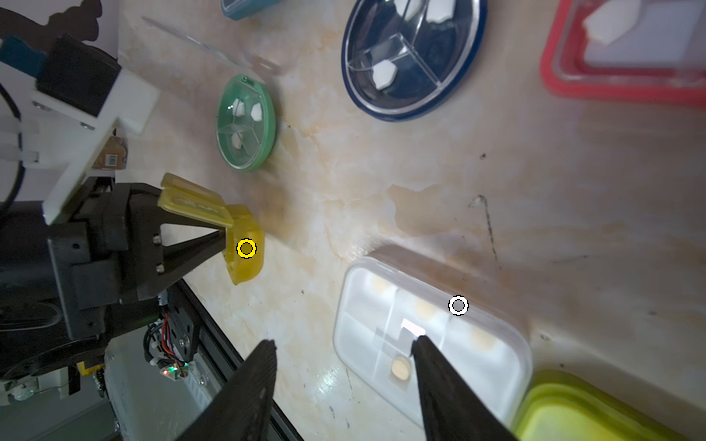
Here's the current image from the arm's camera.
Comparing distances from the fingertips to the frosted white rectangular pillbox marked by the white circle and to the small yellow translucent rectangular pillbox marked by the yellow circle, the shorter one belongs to the frosted white rectangular pillbox.
